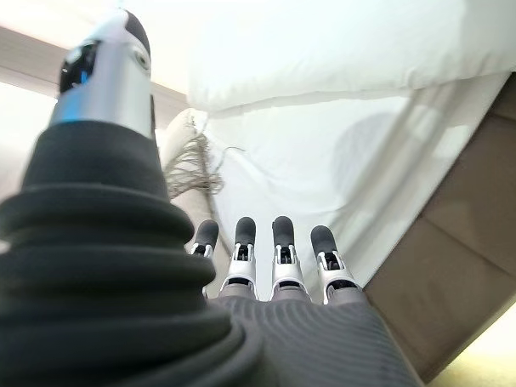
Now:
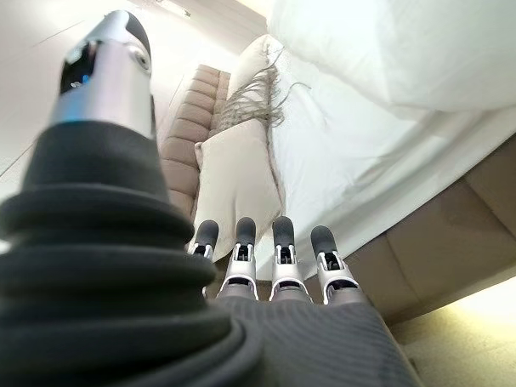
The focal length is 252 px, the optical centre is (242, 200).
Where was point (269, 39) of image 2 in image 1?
[192, 112]
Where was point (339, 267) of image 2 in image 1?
on the gripper
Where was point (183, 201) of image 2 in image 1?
hidden
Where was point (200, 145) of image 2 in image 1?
hidden
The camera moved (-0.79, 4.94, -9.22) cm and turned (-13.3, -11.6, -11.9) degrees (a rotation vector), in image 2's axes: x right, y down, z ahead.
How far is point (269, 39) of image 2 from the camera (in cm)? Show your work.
Same point in image 1: (192, 112)
Lens distortion: small
Without the rotation = (192, 112) rotated by (13.3, 11.6, 11.9) degrees = (268, 37)
Shift in y = 37 − 39 = -2 px, too small to triangulate
Depth ≈ 152.5 cm
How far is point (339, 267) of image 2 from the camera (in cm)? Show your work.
Same point in image 1: it moves with the camera, so can't triangulate
Depth ≈ 14.2 cm
